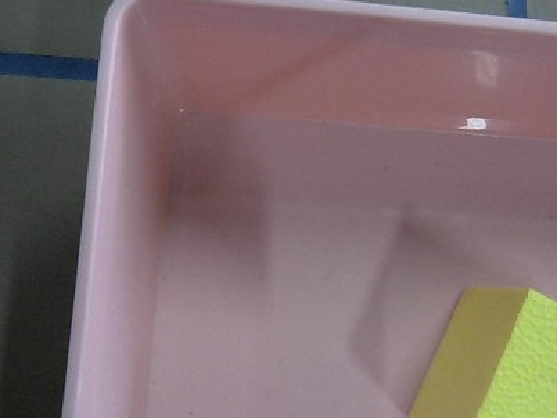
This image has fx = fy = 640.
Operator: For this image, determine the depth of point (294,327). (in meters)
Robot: Approximately 0.275 m.
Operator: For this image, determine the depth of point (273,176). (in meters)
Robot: Approximately 0.280 m.
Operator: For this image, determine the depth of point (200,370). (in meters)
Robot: Approximately 0.270 m.
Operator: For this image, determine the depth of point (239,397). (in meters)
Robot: Approximately 0.270 m.
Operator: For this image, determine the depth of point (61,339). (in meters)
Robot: Approximately 0.267 m.
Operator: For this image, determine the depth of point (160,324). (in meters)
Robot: Approximately 0.270 m.
